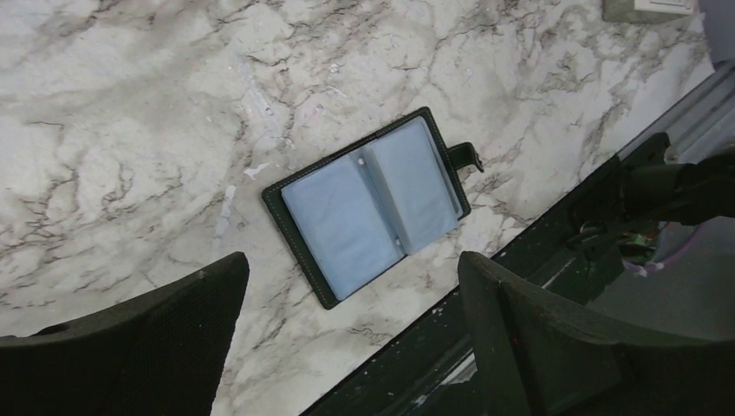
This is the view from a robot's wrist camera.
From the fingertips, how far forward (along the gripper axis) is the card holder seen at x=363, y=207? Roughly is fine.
The card holder seen at x=363, y=207 is 11 cm ahead.
